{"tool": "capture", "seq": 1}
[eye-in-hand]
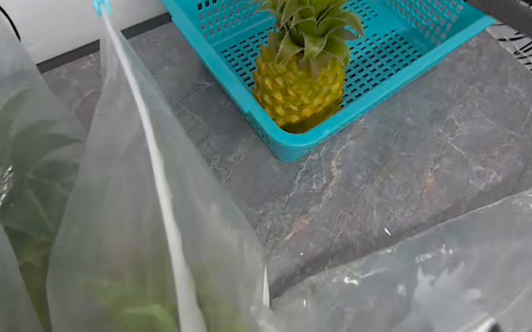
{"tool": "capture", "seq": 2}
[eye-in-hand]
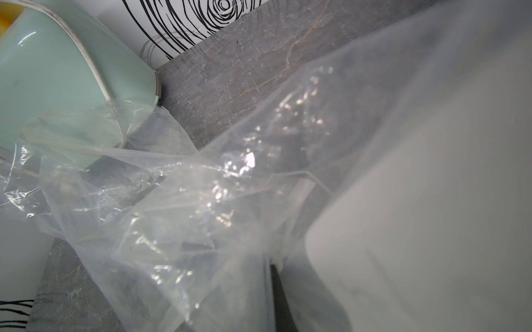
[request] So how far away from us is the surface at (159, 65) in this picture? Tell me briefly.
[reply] 0.429m from the camera.
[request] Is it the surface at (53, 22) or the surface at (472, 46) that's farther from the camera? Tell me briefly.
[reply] The more distant is the surface at (53, 22).
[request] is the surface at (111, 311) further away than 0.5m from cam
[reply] Nope
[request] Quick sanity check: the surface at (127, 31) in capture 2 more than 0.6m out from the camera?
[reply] Nope
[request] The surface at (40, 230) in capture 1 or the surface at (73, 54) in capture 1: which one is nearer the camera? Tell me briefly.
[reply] It looks like the surface at (40, 230) in capture 1 is nearer.
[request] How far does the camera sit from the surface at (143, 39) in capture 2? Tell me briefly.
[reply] The camera is 0.382m from the surface at (143, 39) in capture 2.
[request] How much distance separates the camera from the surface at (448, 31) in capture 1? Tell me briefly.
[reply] Maybe 0.580m.
